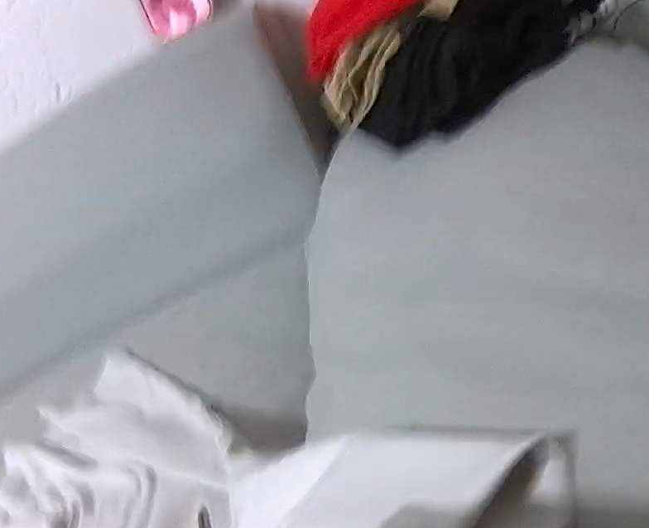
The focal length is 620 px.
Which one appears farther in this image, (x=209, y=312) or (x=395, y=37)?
(x=209, y=312)

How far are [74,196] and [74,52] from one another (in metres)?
0.194

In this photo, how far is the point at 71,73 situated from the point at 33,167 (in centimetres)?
14.2

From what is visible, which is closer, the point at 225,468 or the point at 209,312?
the point at 225,468

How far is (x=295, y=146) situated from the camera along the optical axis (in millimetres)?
594

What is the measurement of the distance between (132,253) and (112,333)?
0.270 ft

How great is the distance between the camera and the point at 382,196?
0.382m

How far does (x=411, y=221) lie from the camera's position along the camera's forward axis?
33.4 centimetres

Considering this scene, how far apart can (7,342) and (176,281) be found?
9.10 inches

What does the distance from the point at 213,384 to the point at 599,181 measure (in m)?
0.289

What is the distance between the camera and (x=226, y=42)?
0.578 meters

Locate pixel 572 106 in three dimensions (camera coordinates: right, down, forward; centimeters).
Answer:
(13.8, -9.6, 33.1)

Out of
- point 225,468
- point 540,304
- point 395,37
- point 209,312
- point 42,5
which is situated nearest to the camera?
point 540,304

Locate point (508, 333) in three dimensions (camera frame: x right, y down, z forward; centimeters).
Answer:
(7.0, 2.6, 23.0)

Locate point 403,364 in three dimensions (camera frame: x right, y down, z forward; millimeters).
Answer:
(34, 42, 260)

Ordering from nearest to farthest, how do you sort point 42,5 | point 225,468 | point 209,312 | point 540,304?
point 540,304
point 225,468
point 209,312
point 42,5

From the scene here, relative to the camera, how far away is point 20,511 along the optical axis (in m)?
0.411

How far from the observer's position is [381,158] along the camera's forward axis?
425 mm

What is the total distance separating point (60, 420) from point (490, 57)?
1.457 feet

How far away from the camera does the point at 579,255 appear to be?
23.7 cm

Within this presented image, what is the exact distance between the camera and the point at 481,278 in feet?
0.857

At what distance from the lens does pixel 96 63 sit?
67.7cm

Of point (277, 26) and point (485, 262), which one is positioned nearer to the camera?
point (485, 262)
